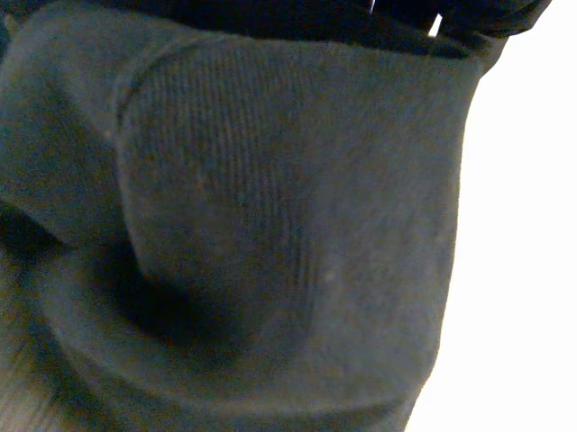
**Question:** What's the camera's distance to the point at x=479, y=317? Roughly is fine.
**Answer:** about 44 cm

**Question:** Please compute the straight-line distance between the point at x=479, y=317 and the point at x=545, y=321. Roughly is fine.
**Answer:** about 8 cm

**Question:** Report the depth value at the point at x=488, y=358. Roughly is fine.
**Answer:** about 43 cm

**Question:** For this image, determine the depth of the point at x=456, y=348. Roughly is fine.
**Answer:** about 43 cm

**Question:** Is it more than 67 cm from the camera to the point at x=453, y=358? (yes/no)
**Answer:** no

